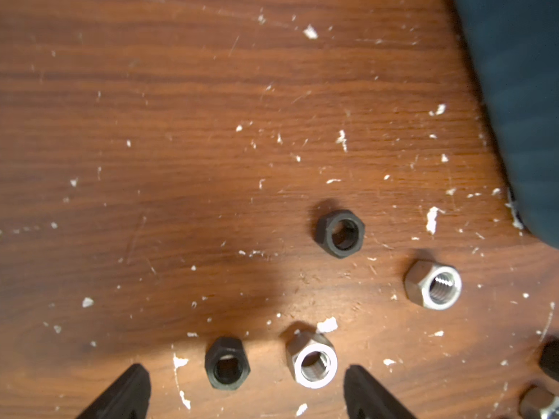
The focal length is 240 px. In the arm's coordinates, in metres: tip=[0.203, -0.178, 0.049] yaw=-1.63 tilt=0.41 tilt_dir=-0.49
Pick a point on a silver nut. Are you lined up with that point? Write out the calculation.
Silver nut: pixel (311, 364)
Going straight down, the gripper lands at: (232, 329)
Offset right in the picture ≈ 0.042 m
Offset up in the picture ≈ -0.020 m
Picture right, in the arm's axes = (cos(yaw), sin(yaw)) = (cos(-1.63), sin(-1.63)) = (-0.059, -0.998)
Picture up, in the arm's axes = (-sin(yaw), cos(yaw)) = (0.998, -0.059)
Move = offset right × picture right + offset up × picture up = 0.042 × (-0.059, -0.998) + (-0.020) × (0.998, -0.059) = (-0.022, -0.041) m
Goal = tip + move = (0.203, -0.178) + (-0.022, -0.041) = (0.181, -0.219) m
Length of the move = √((-0.022)² + (-0.041)²) = 0.047 m
Lined up (within 0.02 m)? 0.047 ≥ 0.02, so no
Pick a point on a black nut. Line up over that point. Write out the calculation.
Black nut: pixel (227, 367)
Going straight down, the gripper lands at: (232, 329)
Offset right in the picture ≈ -0.003 m
Offset up in the picture ≈ -0.015 m
Picture right, in the arm's axes = (cos(yaw), sin(yaw)) = (cos(-1.63), sin(-1.63)) = (-0.059, -0.998)
Picture up, in the arm's axes = (-sin(yaw), cos(yaw)) = (0.998, -0.059)
Move = offset right × picture right + offset up × picture up = -0.003 × (-0.059, -0.998) + (-0.015) × (0.998, -0.059) = (-0.015, 0.004) m
Goal = tip + move = (0.203, -0.178) + (-0.015, 0.004) = (0.188, -0.174) m
Length of the move = √((-0.015)² + 0.004²) = 0.016 m
Lined up already (within 0.02 m)? 0.016 < 0.02, so yes
